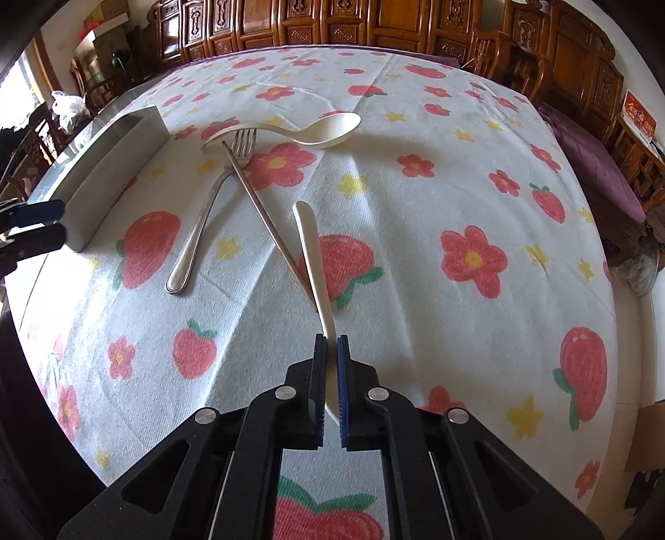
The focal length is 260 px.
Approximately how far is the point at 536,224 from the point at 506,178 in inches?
2.30

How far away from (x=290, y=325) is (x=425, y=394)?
0.086 metres

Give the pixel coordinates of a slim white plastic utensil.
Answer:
(310, 249)

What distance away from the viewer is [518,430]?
107 mm

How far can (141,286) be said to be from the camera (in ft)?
0.528

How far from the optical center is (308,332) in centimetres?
14.3

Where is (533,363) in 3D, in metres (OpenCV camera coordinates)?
(0.135, 0.055, 0.124)

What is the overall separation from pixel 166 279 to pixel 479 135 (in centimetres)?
35.2

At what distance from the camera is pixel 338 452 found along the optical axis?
0.113 m

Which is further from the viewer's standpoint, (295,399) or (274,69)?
(274,69)

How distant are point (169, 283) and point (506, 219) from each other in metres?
0.272

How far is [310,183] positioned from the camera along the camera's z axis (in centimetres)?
19.4

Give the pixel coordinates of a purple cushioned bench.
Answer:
(590, 158)

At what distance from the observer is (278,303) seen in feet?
0.497

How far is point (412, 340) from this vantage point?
13.8 centimetres

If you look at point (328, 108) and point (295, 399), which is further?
point (328, 108)

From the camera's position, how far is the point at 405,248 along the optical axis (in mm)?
165

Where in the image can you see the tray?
(112,166)

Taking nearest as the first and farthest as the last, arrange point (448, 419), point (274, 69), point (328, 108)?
1. point (448, 419)
2. point (328, 108)
3. point (274, 69)

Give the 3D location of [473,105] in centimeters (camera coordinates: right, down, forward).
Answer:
(21.2, -26.1, 27.1)
